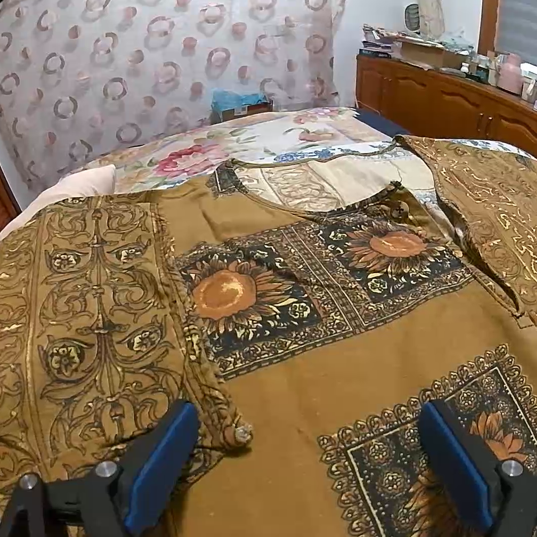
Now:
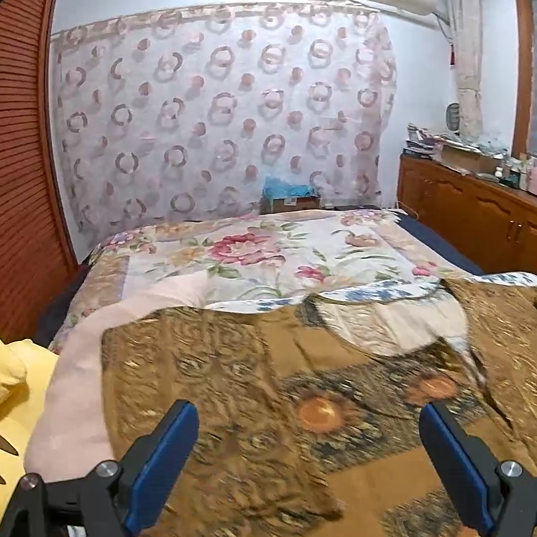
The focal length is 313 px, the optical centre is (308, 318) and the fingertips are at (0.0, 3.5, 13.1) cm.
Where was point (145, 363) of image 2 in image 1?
[16, 272]
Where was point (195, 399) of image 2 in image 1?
[63, 298]
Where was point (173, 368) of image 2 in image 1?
[44, 268]
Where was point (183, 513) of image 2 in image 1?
[43, 456]
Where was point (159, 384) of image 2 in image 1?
[27, 291]
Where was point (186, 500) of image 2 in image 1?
[46, 438]
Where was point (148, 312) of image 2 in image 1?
[31, 216]
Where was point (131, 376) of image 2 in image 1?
[0, 289]
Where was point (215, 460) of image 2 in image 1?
[82, 376]
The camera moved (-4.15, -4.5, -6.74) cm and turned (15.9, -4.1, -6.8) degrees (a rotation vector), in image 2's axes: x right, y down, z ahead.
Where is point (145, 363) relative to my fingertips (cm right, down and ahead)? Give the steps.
Match in image 1: (16, 272)
Lens distortion: too large to triangulate
Depth ≈ 20.9 cm
Right of the camera ≈ -12.1 cm
Down from the camera ≈ 3.4 cm
Offset = (right, down, depth) - fingertips = (-12.1, 3.4, 20.9) - (0.0, 3.5, 13.1) = (-12.1, -0.1, 7.8) cm
Would closing now pinch that exact spot? no
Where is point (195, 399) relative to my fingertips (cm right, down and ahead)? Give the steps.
Match in image 1: (63, 298)
Lens distortion: too large to triangulate
Depth ≈ 20.7 cm
Right of the camera ≈ -8.0 cm
Down from the camera ≈ 5.8 cm
Offset = (right, down, depth) - fingertips = (-8.0, 5.8, 20.7) - (0.0, 3.5, 13.1) = (-8.0, 2.3, 7.6) cm
Would closing now pinch that exact spot? no
